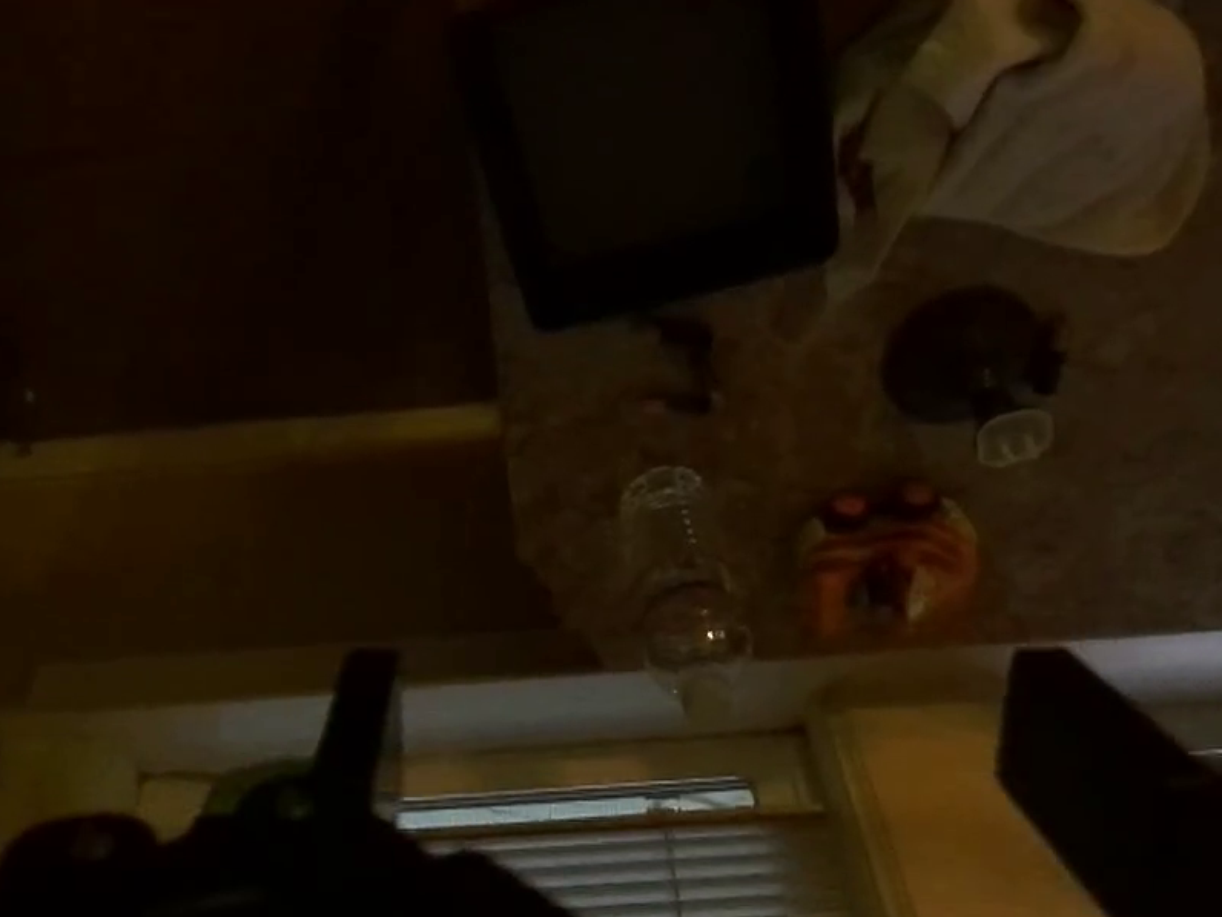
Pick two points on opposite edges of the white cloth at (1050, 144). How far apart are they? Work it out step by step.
True size ≈ 20.2 cm
Edges: (838, 144), (1208, 144)
Apparent size = 1208 - 838 = 370 px
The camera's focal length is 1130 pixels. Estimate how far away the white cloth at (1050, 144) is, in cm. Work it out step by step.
Distance = focal length × true size / apparent size = 1130 × 20.2 / 370 = 61.7 cm
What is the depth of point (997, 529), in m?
0.777
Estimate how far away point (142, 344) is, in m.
1.296
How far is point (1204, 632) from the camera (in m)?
0.838
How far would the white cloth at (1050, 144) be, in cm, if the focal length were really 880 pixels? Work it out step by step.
Distance = focal length × true size / apparent size = 880 × 20.2 / 370 = 48.0 cm
